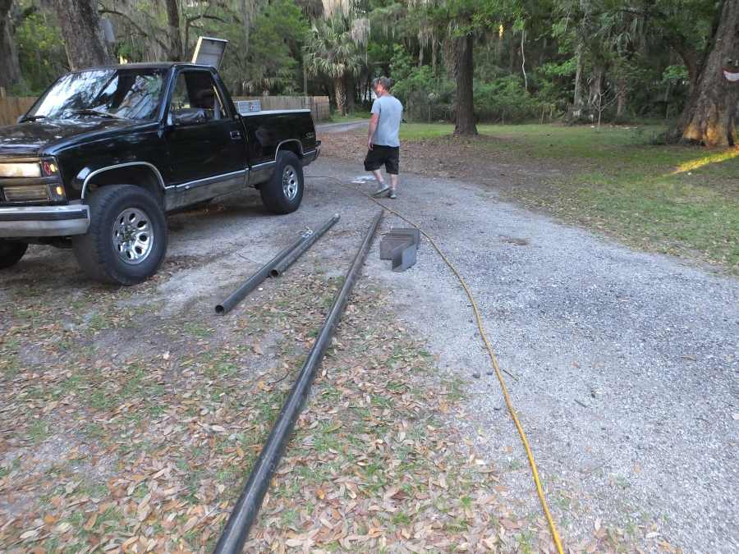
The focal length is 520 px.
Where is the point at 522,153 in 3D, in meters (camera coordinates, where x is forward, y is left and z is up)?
(15.64, -4.58, 3.69)

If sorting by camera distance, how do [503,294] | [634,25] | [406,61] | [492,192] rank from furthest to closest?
1. [406,61]
2. [634,25]
3. [492,192]
4. [503,294]

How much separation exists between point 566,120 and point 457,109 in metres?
14.2

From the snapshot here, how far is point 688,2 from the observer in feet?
47.3

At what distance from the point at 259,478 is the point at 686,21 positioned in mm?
18561

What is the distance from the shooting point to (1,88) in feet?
46.8

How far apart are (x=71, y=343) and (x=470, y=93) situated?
1760cm

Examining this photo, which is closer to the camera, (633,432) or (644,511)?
(644,511)

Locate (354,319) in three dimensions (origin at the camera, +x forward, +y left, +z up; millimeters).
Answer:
(4270, 124, -349)

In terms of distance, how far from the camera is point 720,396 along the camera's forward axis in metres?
3.23

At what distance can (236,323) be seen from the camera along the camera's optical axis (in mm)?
4227

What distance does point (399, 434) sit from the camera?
2.91 meters

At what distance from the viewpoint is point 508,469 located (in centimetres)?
265

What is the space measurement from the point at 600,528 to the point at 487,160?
42.3ft

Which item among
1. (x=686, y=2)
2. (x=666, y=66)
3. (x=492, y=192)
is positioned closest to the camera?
(x=492, y=192)

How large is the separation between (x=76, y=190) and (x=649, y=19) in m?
17.1

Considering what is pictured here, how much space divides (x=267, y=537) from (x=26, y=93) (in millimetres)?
24652

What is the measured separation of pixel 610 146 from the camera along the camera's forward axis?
671 inches

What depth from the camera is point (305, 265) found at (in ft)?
18.3

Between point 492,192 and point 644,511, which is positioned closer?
point 644,511

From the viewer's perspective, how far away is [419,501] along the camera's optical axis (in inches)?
96.8

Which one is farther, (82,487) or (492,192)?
(492,192)

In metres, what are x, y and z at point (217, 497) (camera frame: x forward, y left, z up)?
(2.48, 0.72, -1.05)
